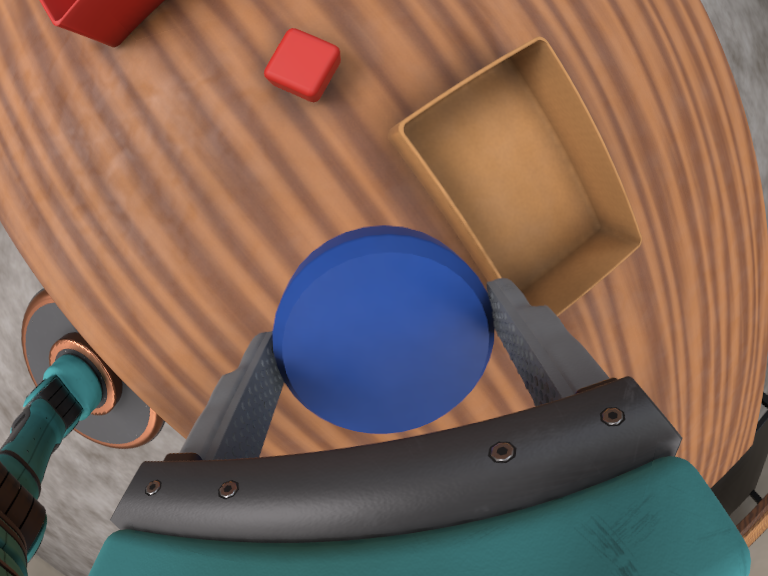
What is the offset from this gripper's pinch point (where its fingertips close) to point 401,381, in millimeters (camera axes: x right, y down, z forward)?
(8, 20, -10)

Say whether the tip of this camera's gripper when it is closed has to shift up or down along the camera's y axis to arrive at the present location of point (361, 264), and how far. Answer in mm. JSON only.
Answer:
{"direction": "up", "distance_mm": 24}

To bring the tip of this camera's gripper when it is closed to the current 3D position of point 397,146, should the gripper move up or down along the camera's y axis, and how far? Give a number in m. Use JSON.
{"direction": "up", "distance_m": 0.161}

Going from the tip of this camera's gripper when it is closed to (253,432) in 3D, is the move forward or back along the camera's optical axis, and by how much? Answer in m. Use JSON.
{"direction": "back", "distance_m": 0.041}

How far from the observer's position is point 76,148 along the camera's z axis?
330 millimetres

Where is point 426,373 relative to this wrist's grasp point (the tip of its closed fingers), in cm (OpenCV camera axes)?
(1.7, 1.7, -1.1)

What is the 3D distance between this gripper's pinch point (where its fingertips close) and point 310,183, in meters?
0.281

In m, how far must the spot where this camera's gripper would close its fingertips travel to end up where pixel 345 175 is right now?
0.277

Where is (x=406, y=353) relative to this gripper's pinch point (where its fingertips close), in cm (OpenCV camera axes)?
(0.9, 0.8, -1.5)

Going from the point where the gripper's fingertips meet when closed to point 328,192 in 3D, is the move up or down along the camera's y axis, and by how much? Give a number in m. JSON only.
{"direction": "up", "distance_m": 0.122}

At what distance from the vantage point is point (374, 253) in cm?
12.3

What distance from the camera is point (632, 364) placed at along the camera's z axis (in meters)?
0.532

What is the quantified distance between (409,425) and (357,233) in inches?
3.28

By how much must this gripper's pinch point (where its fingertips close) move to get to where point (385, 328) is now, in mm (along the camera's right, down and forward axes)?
(1, -2, -19)

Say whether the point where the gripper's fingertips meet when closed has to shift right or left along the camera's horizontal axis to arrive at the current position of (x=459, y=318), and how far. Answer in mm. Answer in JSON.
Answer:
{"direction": "right", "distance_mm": 29}

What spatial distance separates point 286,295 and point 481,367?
0.082 meters

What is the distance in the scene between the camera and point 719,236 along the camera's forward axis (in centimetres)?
46.8

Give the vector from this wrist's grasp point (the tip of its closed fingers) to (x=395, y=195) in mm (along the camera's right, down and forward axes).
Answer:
(13, -120, 249)

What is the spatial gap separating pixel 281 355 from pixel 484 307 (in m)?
0.079

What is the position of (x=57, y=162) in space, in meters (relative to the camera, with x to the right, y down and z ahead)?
(-0.434, -0.167, 0.330)
